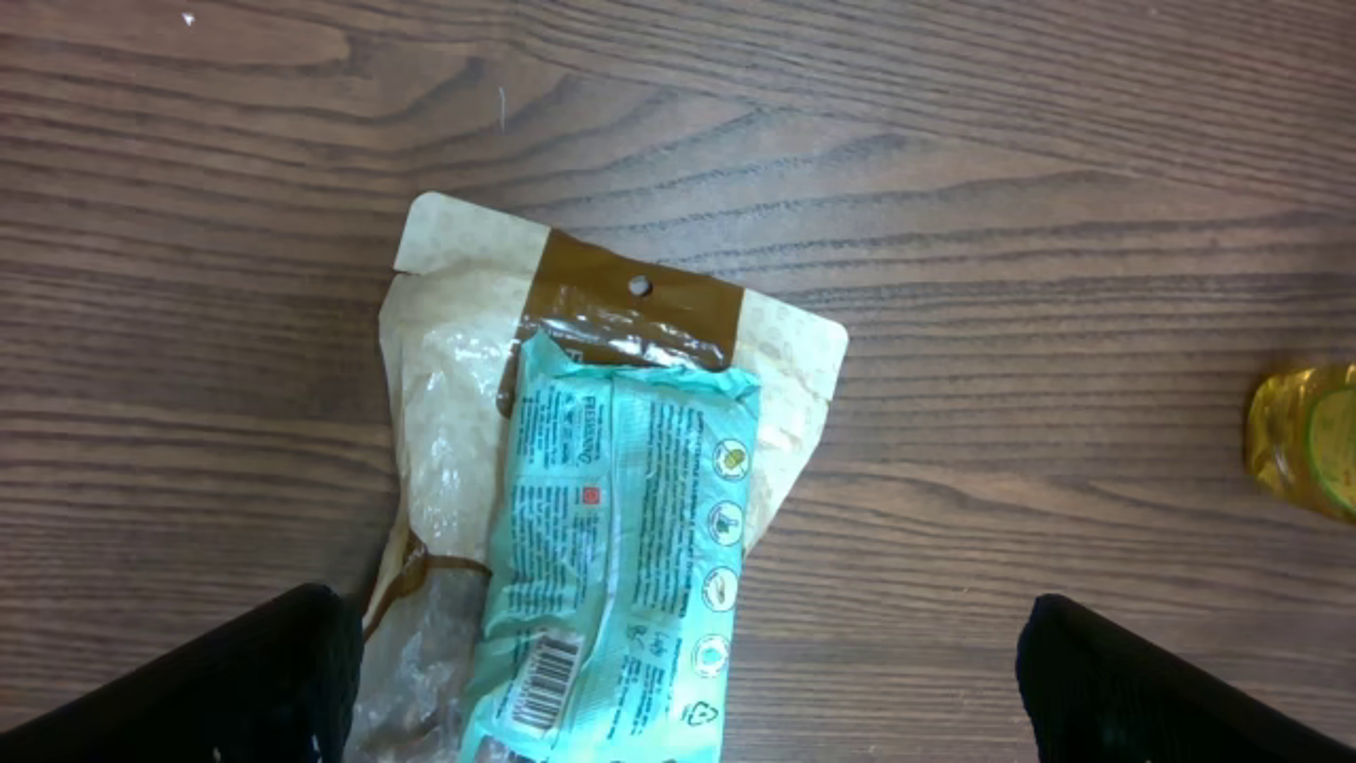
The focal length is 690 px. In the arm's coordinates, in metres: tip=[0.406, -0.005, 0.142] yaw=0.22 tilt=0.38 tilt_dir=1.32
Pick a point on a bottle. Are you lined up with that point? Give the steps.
Bottle: pixel (1301, 416)
Spot straight below the gripper: (611, 455)
Gap right in the picture ≈ 0.269 m
Gap up in the picture ≈ 0.002 m
Picture right, in the arm's axes = (cos(yaw), sin(yaw)) = (cos(0.22), sin(0.22)) = (0.976, 0.218)
Picture up, in the arm's axes = (-sin(yaw), cos(yaw)) = (-0.218, 0.976)
Move = gap right × picture right + gap up × picture up = 0.269 × (0.976, 0.218) + 0.002 × (-0.218, 0.976) = (0.262, 0.061) m
Goal = tip + move = (0.406, -0.005) + (0.262, 0.061) = (0.668, 0.056) m
Distance to move = √(0.262² + 0.061²) = 0.269 m
Lined up (within 0.02 m)? 0.269 ≥ 0.02, so no
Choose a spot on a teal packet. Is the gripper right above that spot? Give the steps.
Teal packet: pixel (600, 675)
Spot straight below the gripper: (611, 455)
Gap right in the picture ≈ -0.005 m
Gap up in the picture ≈ -0.062 m
Picture right, in the arm's axes = (cos(yaw), sin(yaw)) = (cos(0.22), sin(0.22)) = (0.976, 0.218)
Picture up, in the arm's axes = (-sin(yaw), cos(yaw)) = (-0.218, 0.976)
Move = gap right × picture right + gap up × picture up = -0.005 × (0.976, 0.218) + (-0.062) × (-0.218, 0.976) = (0.009, -0.062) m
Goal = tip + move = (0.406, -0.005) + (0.009, -0.062) = (0.415, -0.067) m
Distance to move = √(0.009² + (-0.062)²) = 0.063 m
Lined up (within 0.02 m)? 0.063 ≥ 0.02, so no
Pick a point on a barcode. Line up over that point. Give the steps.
Barcode: pixel (543, 689)
Spot straight below the gripper: (611, 455)
Gap right in the picture ≈ -0.021 m
Gap up in the picture ≈ -0.065 m
Picture right, in the arm's axes = (cos(yaw), sin(yaw)) = (cos(0.22), sin(0.22)) = (0.976, 0.218)
Picture up, in the arm's axes = (-sin(yaw), cos(yaw)) = (-0.218, 0.976)
Move = gap right × picture right + gap up × picture up = -0.021 × (0.976, 0.218) + (-0.065) × (-0.218, 0.976) = (-0.006, -0.068) m
Goal = tip + move = (0.406, -0.005) + (-0.006, -0.068) = (0.400, -0.073) m
Distance to move = √((-0.006)² + (-0.068)²) = 0.068 m
Lined up before the move (within 0.02 m)? 0.068 ≥ 0.02, so no
